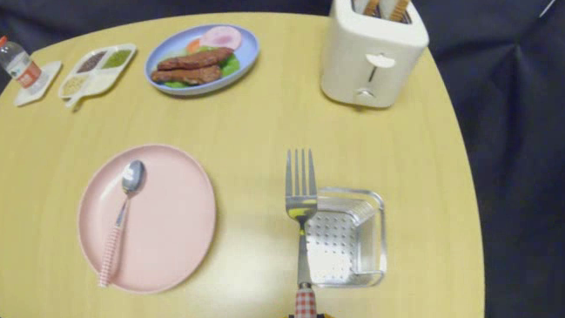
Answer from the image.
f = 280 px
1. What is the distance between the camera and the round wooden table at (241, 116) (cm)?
Maybe 41.9 centimeters.
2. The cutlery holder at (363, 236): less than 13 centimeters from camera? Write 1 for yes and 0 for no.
0
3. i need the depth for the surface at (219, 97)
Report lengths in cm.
I'd say 43.8 centimeters.
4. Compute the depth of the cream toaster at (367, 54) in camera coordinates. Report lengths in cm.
Close to 32.2 centimeters.
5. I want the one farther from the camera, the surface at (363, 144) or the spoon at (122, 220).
It's the surface at (363, 144).
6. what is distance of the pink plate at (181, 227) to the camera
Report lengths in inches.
12.7 inches from the camera.
